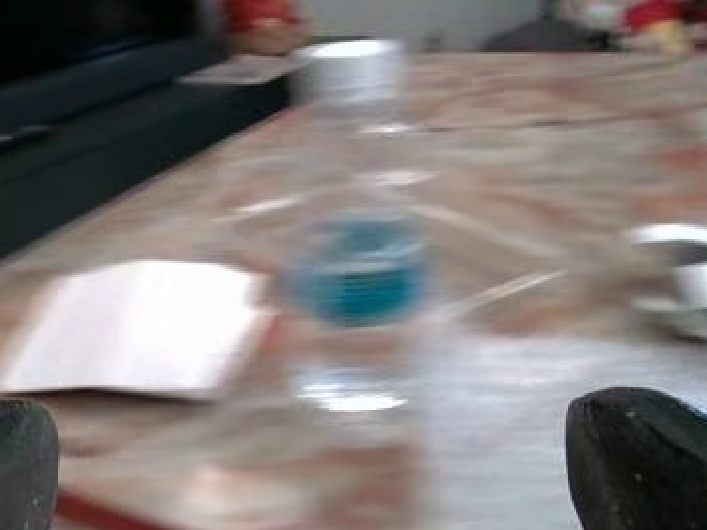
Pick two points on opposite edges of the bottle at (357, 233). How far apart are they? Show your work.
True span ≈ 13.6 cm
Edges: (357, 42), (357, 413)
Span in pixels = 413 - 42 = 371 px
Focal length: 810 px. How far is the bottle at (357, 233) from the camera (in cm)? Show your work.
Depth = focal length · true span / span in pixels = 810 · 13.6 / 371 = 29.7 cm
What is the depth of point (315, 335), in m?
0.31
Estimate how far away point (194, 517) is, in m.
0.28
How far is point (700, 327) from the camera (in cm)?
32.7
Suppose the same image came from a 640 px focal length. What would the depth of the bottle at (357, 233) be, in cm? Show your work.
Depth = focal length · true span / span in pixels = 640 · 13.6 / 371 = 23.5 cm
